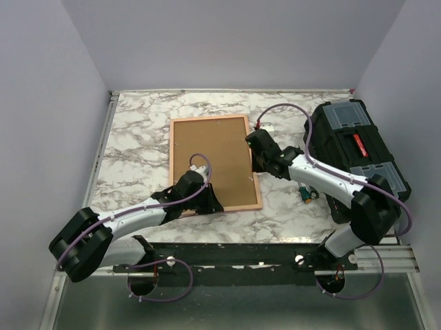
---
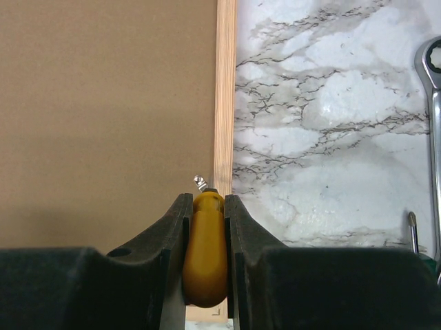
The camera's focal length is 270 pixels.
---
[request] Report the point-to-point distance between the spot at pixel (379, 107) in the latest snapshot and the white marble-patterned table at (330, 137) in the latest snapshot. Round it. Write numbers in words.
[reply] Two inches
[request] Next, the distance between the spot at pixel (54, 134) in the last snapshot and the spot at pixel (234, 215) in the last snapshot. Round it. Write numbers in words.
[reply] Eight inches
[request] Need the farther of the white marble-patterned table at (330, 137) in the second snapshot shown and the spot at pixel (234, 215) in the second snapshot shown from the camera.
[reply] The white marble-patterned table at (330, 137) in the second snapshot shown
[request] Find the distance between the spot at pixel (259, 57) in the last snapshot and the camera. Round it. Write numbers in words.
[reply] Nine inches
